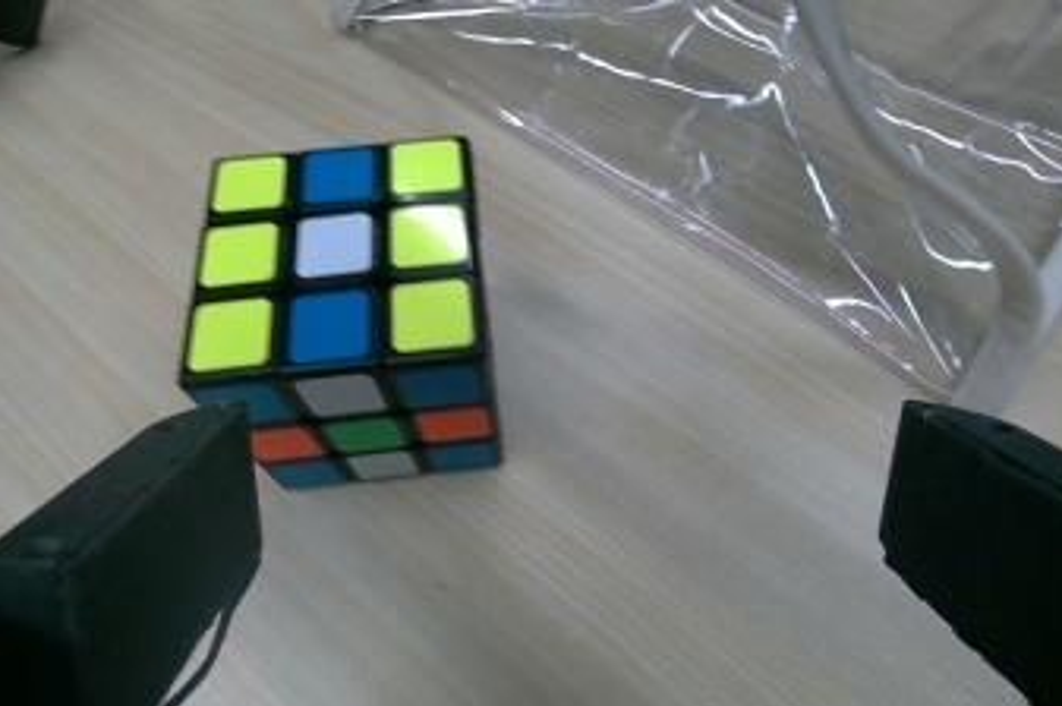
Ignore everything else; how wide is the cube located at (x=338, y=297)? Roughly is fine.
=> about 55 mm
nearer the camera? the bag located at (x=817, y=174) or the cube located at (x=338, y=297)
=> the cube
